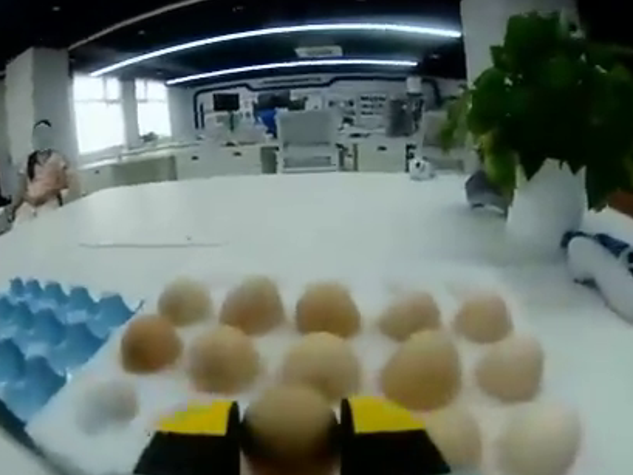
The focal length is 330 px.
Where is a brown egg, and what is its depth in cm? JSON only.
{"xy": [325, 307], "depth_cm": 18.7}
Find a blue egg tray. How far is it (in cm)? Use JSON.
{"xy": [47, 330], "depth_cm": 20.7}
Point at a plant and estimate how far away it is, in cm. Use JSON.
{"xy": [525, 129], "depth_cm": 28.1}
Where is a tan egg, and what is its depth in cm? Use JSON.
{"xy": [421, 373], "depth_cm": 13.3}
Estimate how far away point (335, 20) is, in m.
3.751
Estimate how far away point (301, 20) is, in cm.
376.4
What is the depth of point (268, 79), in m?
5.651
